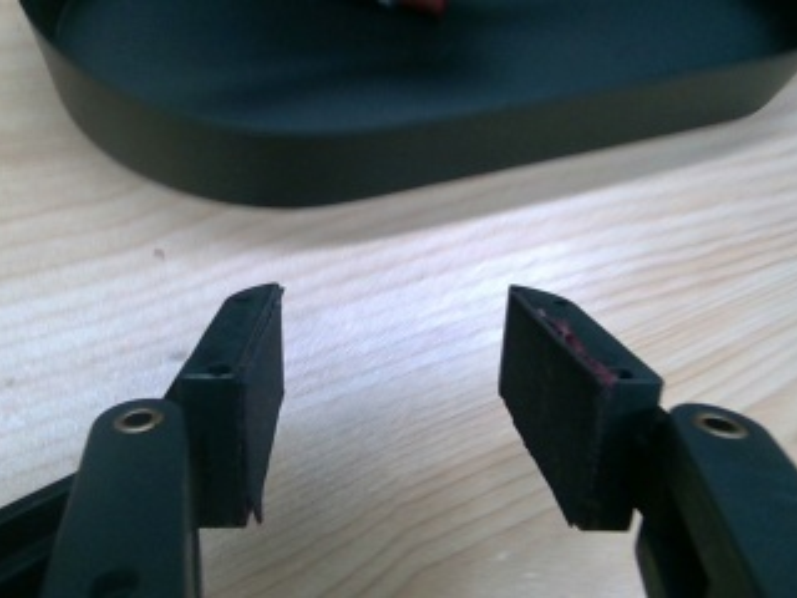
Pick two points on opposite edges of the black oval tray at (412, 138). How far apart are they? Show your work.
Real size ≈ 23.8 cm
Edge pixels: (63, 103), (765, 103)
Apparent size = 765 - 63 = 702 px
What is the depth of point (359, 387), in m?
0.132
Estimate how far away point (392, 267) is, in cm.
15.0
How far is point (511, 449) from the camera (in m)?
0.128
